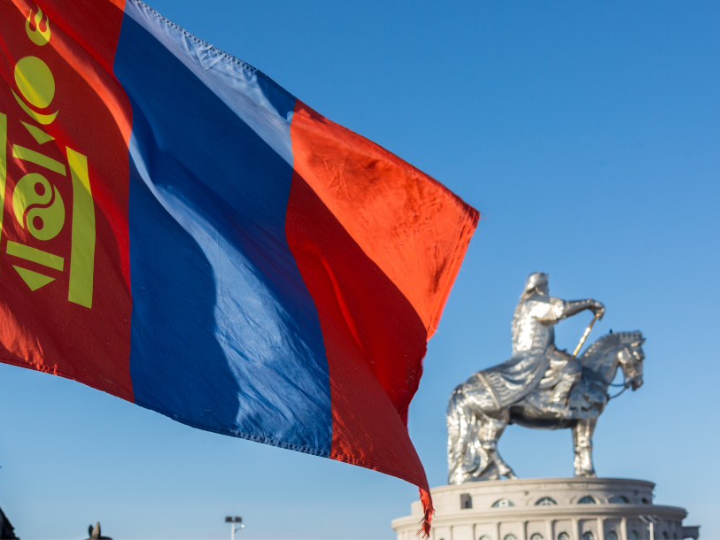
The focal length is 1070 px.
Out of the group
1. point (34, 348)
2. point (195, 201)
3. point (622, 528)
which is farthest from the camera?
point (622, 528)

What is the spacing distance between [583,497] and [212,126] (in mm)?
20513

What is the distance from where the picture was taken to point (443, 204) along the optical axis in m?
6.72

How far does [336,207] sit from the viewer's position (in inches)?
263

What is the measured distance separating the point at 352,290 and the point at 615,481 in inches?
792

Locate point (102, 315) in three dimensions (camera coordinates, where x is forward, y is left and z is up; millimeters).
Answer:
(5437, 1317, -233)

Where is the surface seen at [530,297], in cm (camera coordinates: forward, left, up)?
(2687, -430, -68)

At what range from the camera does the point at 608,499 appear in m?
25.0

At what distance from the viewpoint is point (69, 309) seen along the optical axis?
5296 millimetres

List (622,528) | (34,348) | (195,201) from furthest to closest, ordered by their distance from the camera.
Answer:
(622,528)
(195,201)
(34,348)

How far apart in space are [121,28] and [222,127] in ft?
2.65

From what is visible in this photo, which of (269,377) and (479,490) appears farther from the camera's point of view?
(479,490)

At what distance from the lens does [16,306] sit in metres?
5.07

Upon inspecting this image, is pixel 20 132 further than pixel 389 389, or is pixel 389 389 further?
pixel 389 389

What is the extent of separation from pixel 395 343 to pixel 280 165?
136cm

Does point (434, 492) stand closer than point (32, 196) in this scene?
No

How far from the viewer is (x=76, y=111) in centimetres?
574

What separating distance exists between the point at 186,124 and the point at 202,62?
394 mm

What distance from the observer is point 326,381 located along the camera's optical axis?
20.2 ft

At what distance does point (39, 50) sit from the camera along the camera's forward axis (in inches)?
222

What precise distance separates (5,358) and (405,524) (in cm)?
2344

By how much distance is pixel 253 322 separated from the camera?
6.07 metres

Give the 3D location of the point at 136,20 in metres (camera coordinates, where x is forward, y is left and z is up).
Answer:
(6.09, 1.28, 1.43)
